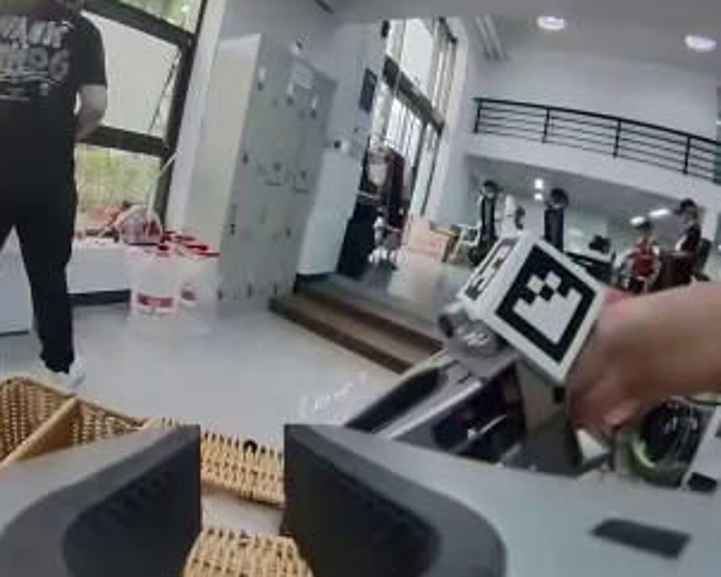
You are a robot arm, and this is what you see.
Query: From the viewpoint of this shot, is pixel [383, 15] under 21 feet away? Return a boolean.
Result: True
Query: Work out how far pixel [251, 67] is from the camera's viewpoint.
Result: 6.1 feet
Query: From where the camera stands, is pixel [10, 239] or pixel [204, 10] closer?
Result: Pixel [10, 239]
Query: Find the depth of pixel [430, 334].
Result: 8.5 feet
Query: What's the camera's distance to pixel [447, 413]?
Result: 0.8 feet
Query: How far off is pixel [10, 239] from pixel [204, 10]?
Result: 7.0 feet
